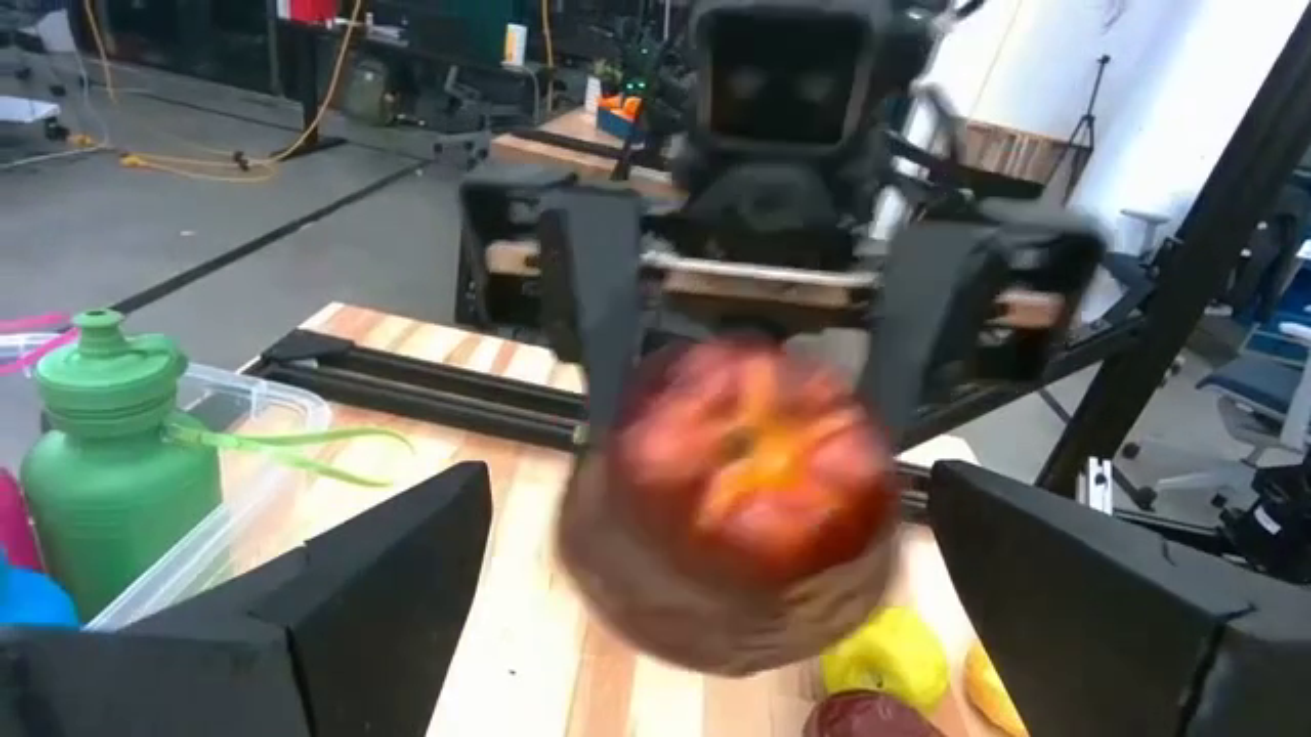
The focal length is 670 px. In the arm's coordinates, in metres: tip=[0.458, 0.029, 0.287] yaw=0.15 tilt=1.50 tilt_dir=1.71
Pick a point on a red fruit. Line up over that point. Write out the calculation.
Red fruit: pixel (730, 508)
Spot straight below the gripper: (721, 489)
Error right in the picture ≈ 0.001 m
Error up in the picture ≈ -0.003 m
Picture right, in the arm's axes = (cos(yaw), sin(yaw)) = (cos(0.15), sin(0.15)) = (0.989, 0.149)
Picture up, in the arm's axes = (-sin(yaw), cos(yaw)) = (-0.149, 0.989)
Move = error right × picture right + error up × picture up = 0.001 × (0.989, 0.149) + (-0.003) × (-0.149, 0.989) = (0.001, -0.003) m
New position = tip + move = (0.458, 0.029) + (0.001, -0.003) = (0.459, 0.026) m
Length of the move = √(0.001² + (-0.003)²) = 0.003 m
Lined up to begin with (within 0.02 m)? 0.003 < 0.02, so yes
